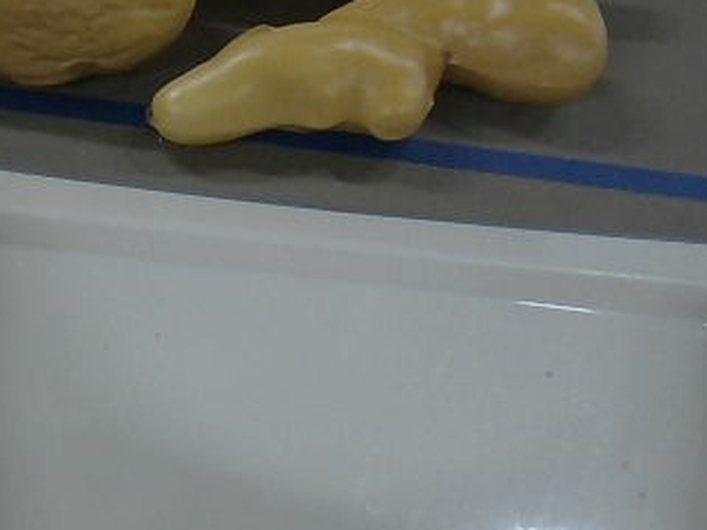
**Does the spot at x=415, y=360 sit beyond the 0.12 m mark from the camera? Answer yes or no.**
Yes.

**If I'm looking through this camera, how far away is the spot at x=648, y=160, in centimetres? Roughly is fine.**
Maybe 32 cm.

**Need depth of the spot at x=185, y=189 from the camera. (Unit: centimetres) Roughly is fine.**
Roughly 29 cm.

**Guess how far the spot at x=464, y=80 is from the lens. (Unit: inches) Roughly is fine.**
Estimated at 13 in.

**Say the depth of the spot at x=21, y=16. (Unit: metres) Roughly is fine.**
0.28 m, roughly.

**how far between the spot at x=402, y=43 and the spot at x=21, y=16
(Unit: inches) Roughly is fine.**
Approximately 4 in.

